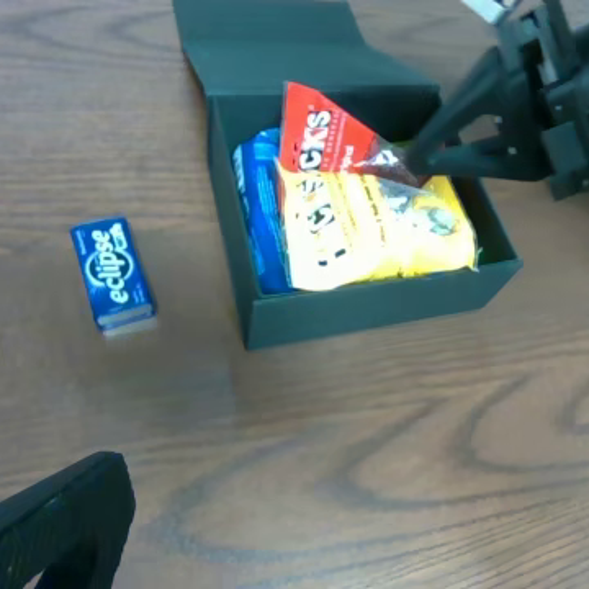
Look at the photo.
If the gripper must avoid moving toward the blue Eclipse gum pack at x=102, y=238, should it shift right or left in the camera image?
Right
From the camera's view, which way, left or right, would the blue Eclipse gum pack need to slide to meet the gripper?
Right
